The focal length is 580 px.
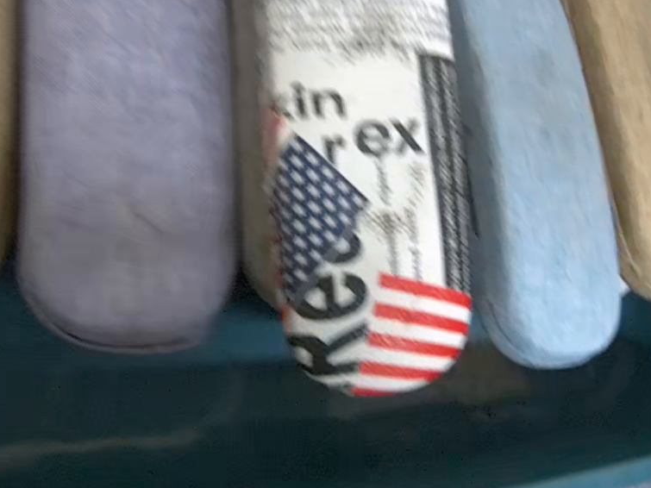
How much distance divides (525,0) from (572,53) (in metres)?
0.027

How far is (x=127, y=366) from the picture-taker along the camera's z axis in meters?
0.196

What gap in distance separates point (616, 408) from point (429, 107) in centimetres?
16.1

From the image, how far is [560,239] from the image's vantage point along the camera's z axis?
19.0 cm

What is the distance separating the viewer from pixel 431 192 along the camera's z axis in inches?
6.76

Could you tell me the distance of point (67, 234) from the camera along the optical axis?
161mm

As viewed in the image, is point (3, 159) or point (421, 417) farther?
point (421, 417)

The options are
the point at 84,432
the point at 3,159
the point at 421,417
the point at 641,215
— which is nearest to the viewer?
the point at 3,159

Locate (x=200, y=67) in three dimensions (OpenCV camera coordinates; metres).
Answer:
(-0.039, -0.053, 0.192)

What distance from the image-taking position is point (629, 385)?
251 mm

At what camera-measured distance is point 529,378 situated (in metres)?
0.253

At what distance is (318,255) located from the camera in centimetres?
16.3

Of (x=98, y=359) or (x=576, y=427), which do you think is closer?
(x=98, y=359)

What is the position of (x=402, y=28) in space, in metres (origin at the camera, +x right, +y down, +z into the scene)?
(0.024, -0.061, 0.174)

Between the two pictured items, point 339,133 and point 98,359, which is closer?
point 339,133

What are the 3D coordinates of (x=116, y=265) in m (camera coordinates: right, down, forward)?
(-0.055, 0.006, 0.165)

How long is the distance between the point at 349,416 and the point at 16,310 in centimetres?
11.5

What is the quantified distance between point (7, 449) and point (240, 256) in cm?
8.4

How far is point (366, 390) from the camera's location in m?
0.170

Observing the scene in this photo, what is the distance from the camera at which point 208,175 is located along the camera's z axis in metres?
0.187

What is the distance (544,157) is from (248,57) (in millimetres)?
106

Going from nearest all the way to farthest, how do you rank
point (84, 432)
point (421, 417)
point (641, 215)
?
point (84, 432), point (641, 215), point (421, 417)

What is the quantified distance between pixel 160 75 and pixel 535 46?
0.442ft
